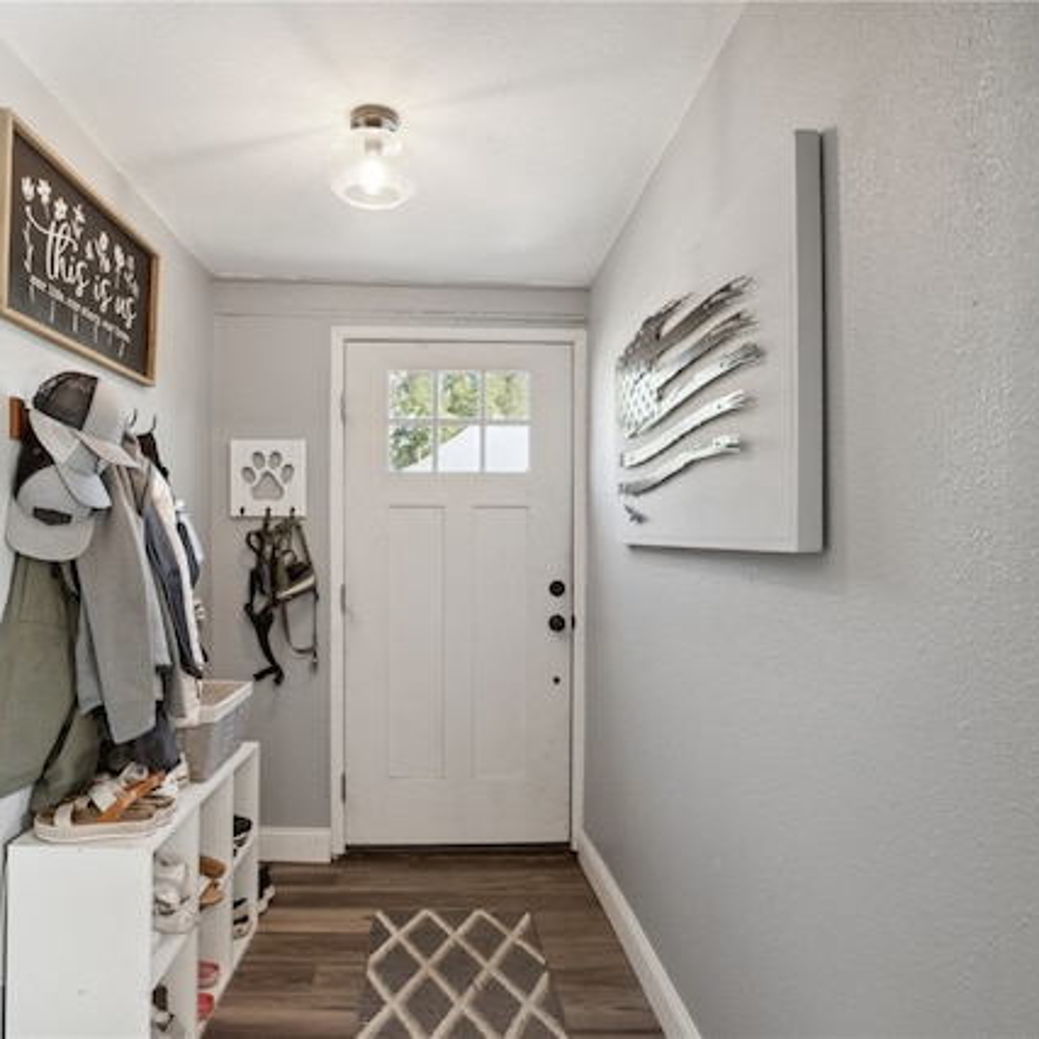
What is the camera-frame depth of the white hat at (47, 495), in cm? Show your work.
Opposite edges: (36, 441), (36, 561)
Real size parallel to the image plane ≈ 24.5 cm
Size in the image = 561 - 441 = 120 px
Focal length ≈ 680 px
Depth = focal length * real size / size in the image = 680 * 24.5 / 120 = 138.8 cm
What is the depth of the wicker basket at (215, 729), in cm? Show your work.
Opposite edges: (246, 681), (191, 780)
Real size parallel to the image plane ≈ 31.8 cm
Size in the image = sqrt((246 - 191)^2 + (780 - 681)^2) = 113 px
Depth = focal length * real size / size in the image = 680 * 31.8 / 113 = 191.4 cm
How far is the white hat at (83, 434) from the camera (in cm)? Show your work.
Opposite edges: (74, 372), (74, 516)
Real size parallel to the image plane ≈ 30.2 cm
Size in the image = 516 - 372 = 144 px
Depth = focal length * real size / size in the image = 680 * 30.2 / 144 = 142.6 cm
